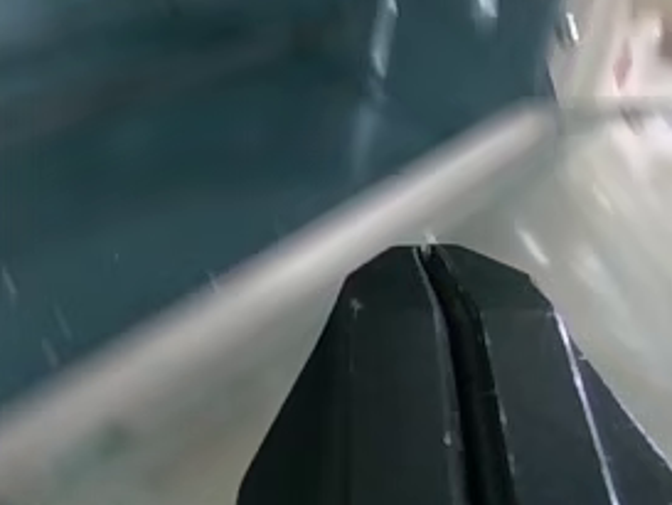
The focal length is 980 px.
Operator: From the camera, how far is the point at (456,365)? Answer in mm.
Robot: The point at (456,365) appears at a camera distance of 74 mm.
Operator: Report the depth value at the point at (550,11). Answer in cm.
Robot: From the lens, the point at (550,11) is about 36.2 cm away.
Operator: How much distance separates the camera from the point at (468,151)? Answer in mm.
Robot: The depth of the point at (468,151) is 332 mm.
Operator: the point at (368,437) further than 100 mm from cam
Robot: No.
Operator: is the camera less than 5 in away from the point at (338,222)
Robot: No.
